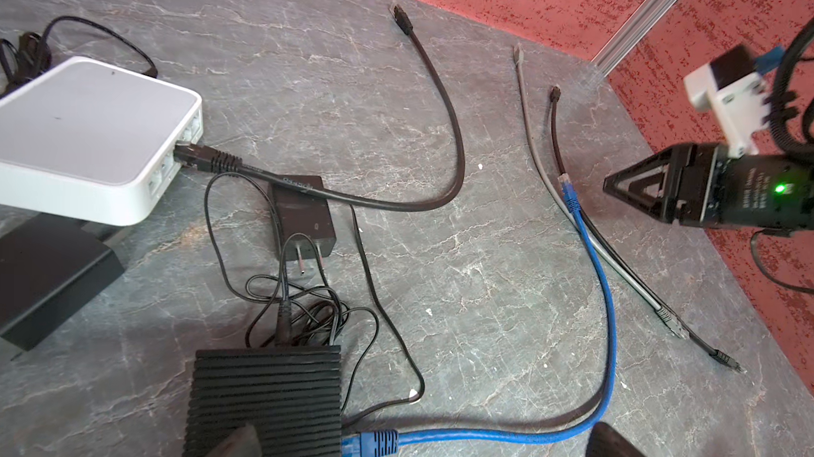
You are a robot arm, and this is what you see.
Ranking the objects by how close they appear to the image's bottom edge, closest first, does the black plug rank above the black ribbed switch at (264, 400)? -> no
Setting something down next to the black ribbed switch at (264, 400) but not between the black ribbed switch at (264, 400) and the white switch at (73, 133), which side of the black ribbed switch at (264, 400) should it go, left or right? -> right
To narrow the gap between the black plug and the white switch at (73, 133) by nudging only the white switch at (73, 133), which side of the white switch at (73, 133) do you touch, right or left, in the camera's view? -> left
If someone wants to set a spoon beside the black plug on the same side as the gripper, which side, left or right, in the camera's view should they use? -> right
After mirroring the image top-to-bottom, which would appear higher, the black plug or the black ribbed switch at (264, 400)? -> the black ribbed switch
